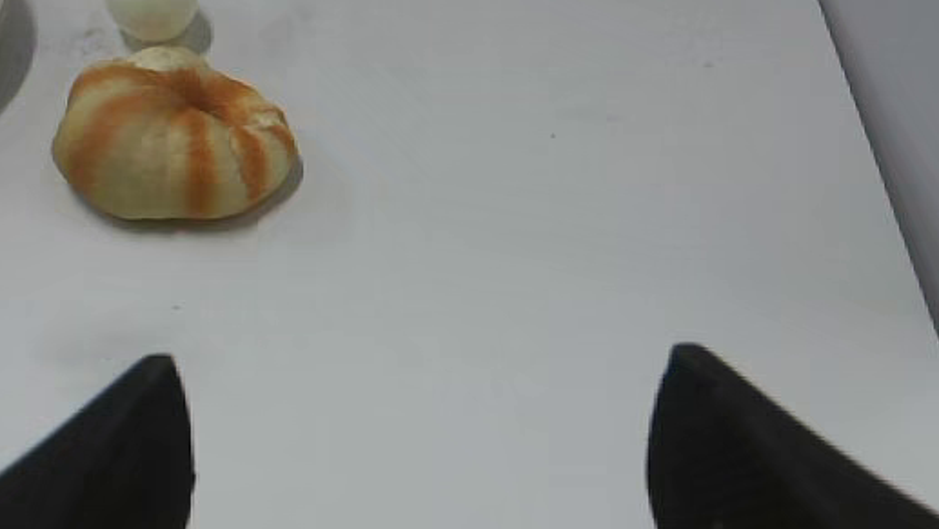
measured fingertip distance to the croissant seen at (164, 139): 30.0 centimetres
